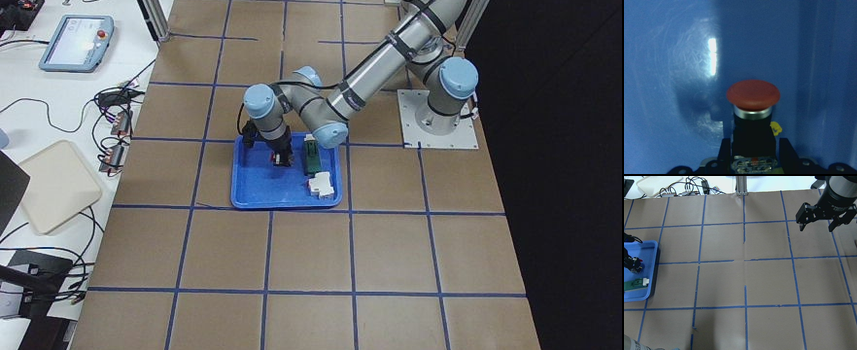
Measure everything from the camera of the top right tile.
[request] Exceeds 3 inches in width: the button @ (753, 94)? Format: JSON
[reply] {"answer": false}
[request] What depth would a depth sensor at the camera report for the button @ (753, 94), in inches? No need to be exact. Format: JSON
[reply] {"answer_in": 5}
